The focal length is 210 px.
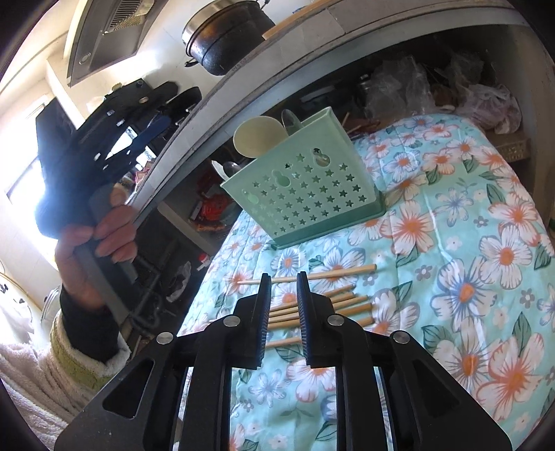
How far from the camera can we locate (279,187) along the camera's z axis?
0.27 metres

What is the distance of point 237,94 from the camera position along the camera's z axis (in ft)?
1.16

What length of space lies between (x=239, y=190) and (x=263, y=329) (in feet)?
0.77

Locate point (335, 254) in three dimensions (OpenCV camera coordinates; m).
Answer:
(0.061, 0.031, 0.243)

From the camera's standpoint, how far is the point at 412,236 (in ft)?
0.64

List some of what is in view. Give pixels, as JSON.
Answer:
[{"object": "floral cloth", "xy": [468, 243]}]

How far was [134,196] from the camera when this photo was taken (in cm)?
81.5

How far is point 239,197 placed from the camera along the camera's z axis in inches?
11.73

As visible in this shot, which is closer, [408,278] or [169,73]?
[408,278]

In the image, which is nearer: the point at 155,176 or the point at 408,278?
the point at 408,278

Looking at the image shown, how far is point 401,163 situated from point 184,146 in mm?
512

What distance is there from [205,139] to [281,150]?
330mm

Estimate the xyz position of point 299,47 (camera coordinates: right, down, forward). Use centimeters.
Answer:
(2.5, -29.5, 25.4)

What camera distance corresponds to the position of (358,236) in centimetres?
23.5

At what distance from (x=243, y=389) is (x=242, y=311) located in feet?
0.57

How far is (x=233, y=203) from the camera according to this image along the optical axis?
0.90m

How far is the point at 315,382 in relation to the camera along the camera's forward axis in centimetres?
15.1

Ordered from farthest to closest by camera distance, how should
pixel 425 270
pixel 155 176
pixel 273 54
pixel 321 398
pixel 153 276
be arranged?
pixel 153 276
pixel 155 176
pixel 273 54
pixel 425 270
pixel 321 398
